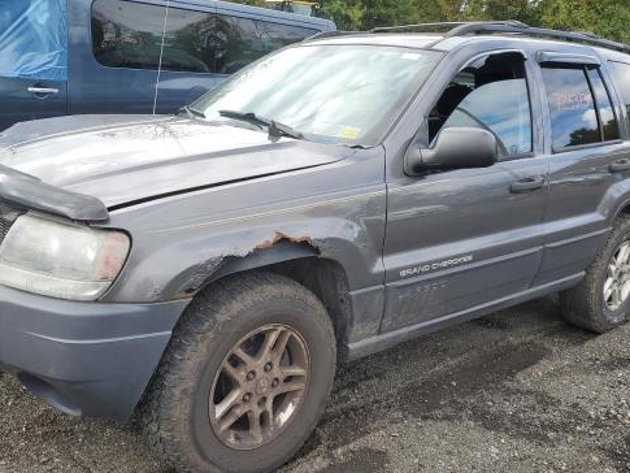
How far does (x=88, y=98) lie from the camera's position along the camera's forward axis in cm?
633

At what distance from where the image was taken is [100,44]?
6.34m

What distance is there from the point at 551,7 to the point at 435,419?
28186 mm

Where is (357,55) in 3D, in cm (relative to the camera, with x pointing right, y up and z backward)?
(23, 95, -365)

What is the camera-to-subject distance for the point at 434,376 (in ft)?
12.6

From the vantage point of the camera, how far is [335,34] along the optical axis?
166 inches

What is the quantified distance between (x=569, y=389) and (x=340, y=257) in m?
1.84

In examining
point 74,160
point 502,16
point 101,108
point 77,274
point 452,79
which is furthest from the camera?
point 502,16

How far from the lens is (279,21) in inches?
304

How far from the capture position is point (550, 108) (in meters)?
3.93

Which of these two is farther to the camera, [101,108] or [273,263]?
[101,108]

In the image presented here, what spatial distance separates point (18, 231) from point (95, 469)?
1039 mm

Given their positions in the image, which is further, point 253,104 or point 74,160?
point 253,104

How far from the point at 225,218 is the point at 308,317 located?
56cm

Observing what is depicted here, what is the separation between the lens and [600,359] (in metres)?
4.31

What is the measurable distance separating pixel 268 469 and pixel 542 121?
2.42 meters

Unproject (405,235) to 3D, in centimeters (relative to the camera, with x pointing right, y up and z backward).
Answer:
(41, 0, -307)

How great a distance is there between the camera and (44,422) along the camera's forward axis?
3034 millimetres

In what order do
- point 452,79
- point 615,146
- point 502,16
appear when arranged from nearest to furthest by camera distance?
point 452,79, point 615,146, point 502,16

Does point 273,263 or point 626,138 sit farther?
point 626,138

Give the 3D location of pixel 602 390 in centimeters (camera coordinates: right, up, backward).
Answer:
(163, -87, -385)

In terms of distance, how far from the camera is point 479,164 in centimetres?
305

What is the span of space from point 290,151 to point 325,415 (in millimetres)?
1303
